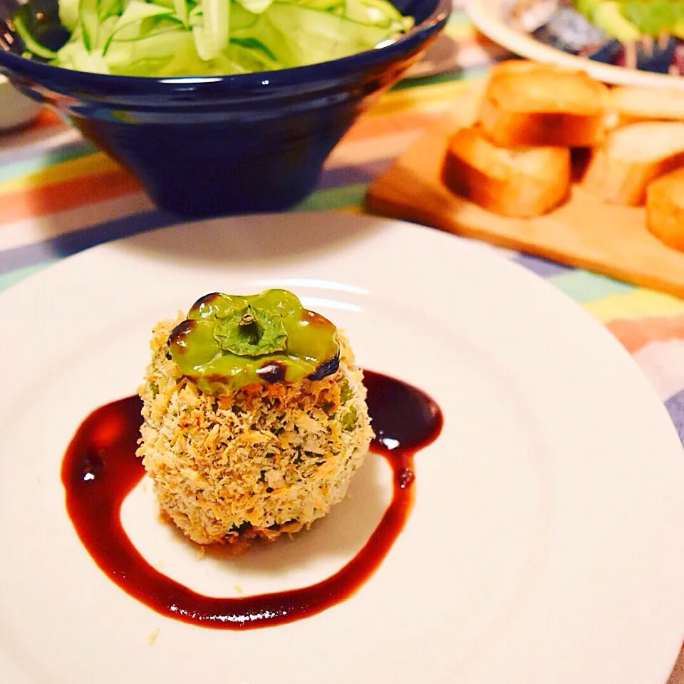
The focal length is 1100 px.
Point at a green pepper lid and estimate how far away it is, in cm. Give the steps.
Pixel: (252, 342)
Opposite edges: (168, 343), (338, 340)
Size in the image = sqrt((338 - 168)^2 + (343 - 340)^2) = 170 px
True size: about 5.1 cm
Distance from the camera = focal length * true size / size in the image = 1100 * 5.1 / 170 = 33.0 cm
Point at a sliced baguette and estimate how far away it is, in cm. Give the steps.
Pixel: (542, 106)
Opposite edges: (482, 100), (606, 112)
Size in the image = sqrt((606 - 482)^2 + (112 - 100)^2) = 125 px
True size: about 5.8 cm
Distance from the camera = focal length * true size / size in the image = 1100 * 5.8 / 125 = 51.0 cm
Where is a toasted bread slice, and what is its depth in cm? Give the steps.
Pixel: (506, 174)
Opposite edges: (444, 162), (569, 189)
Size in the image = sqrt((569 - 444)^2 + (189 - 162)^2) = 128 px
True size: about 5.7 cm
Distance from the camera = focal length * true size / size in the image = 1100 * 5.7 / 128 = 49.0 cm
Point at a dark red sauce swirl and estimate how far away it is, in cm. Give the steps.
Pixel: (121, 470)
Opposite edges: (75, 527), (412, 487)
Size in the image = sqrt((412 - 75)^2 + (527 - 487)^2) = 339 px
True size: about 11.3 cm
Distance from the camera = focal length * true size / size in the image = 1100 * 11.3 / 339 = 36.7 cm
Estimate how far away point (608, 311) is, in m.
0.445
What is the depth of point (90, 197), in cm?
51.0
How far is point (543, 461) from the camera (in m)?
0.368
